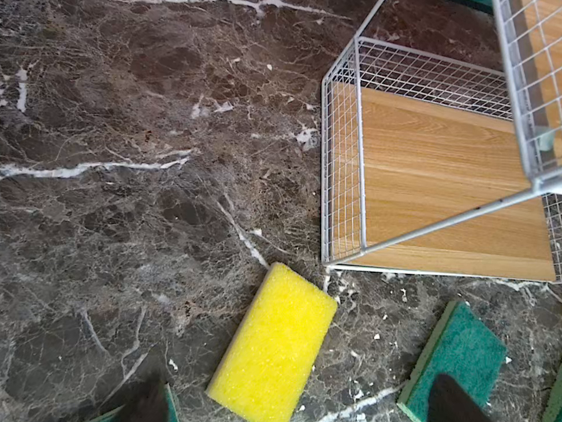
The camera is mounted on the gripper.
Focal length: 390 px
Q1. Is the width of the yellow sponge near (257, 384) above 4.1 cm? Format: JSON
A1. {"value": true}

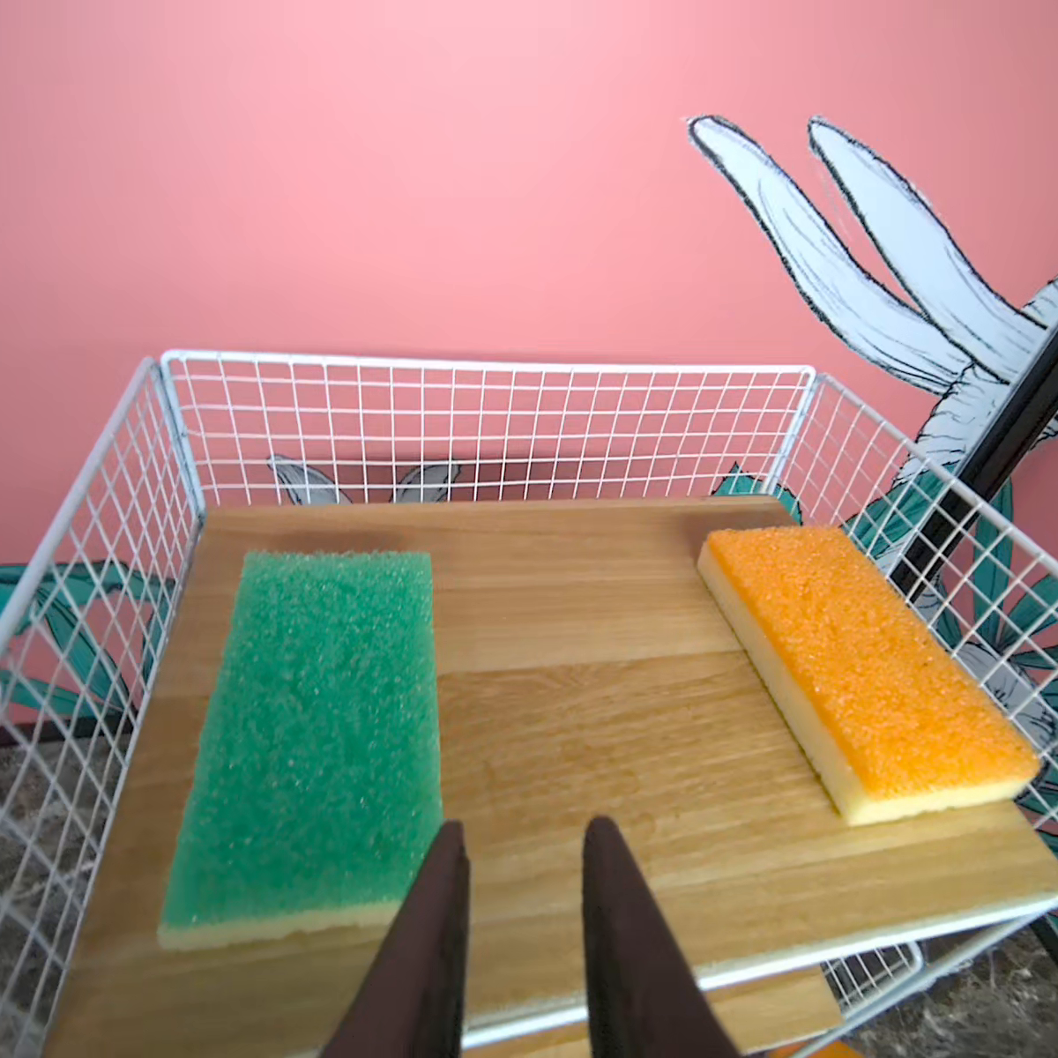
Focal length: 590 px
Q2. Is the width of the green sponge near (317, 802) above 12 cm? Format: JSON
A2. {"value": false}

